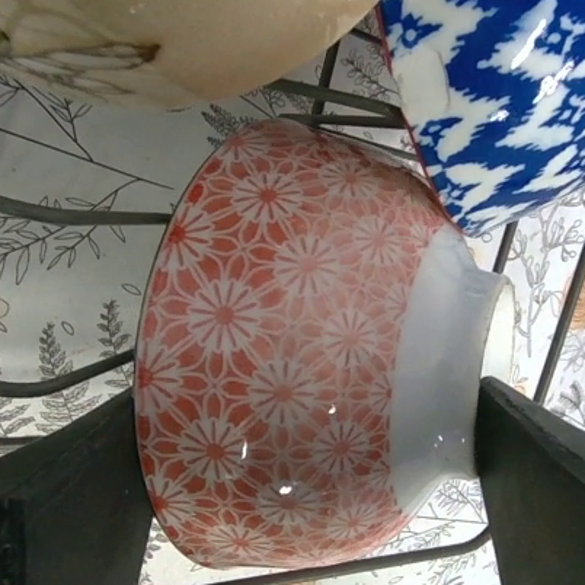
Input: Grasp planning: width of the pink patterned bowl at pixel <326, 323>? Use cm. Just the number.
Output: 7.1
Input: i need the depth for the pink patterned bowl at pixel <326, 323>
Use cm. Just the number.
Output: 12.1
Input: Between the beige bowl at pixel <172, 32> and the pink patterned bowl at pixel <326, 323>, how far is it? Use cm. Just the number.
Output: 5.7
